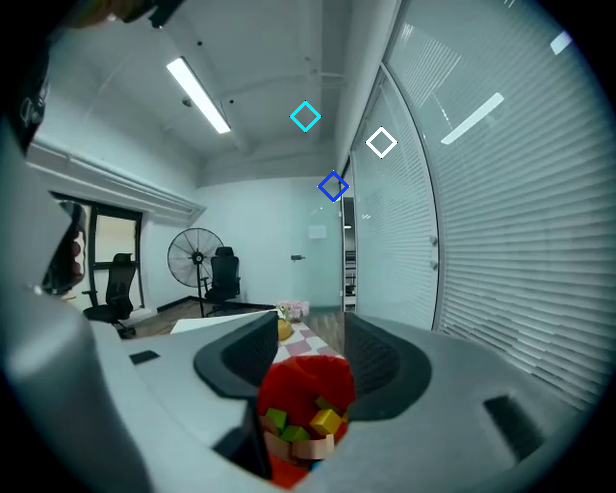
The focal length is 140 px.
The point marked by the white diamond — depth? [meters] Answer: about 0.87 meters
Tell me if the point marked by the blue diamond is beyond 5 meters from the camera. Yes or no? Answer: no
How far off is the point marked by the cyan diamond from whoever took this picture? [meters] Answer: about 2.08 meters
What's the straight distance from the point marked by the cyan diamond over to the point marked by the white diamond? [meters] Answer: about 2.03 meters
